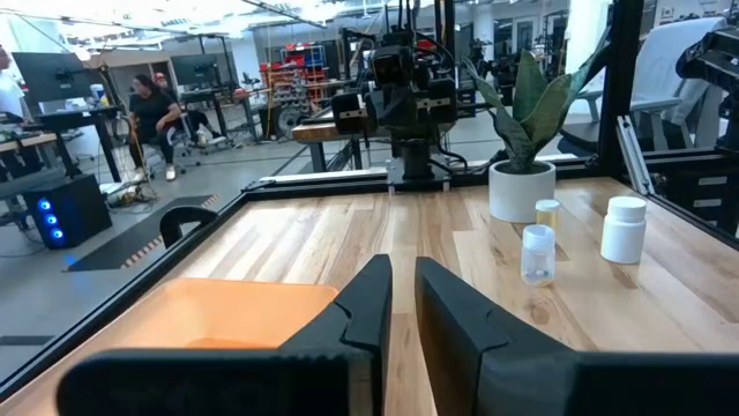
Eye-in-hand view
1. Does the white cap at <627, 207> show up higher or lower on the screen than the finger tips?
higher
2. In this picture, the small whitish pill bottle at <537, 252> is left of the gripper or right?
right
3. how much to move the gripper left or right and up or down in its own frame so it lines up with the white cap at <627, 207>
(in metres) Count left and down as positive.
-0.271, 0.080
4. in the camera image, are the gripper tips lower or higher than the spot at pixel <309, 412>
higher
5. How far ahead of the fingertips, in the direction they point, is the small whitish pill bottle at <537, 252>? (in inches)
10.6
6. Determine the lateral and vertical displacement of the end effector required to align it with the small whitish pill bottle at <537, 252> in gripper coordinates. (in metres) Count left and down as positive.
-0.168, 0.125
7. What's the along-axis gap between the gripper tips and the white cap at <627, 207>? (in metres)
0.291
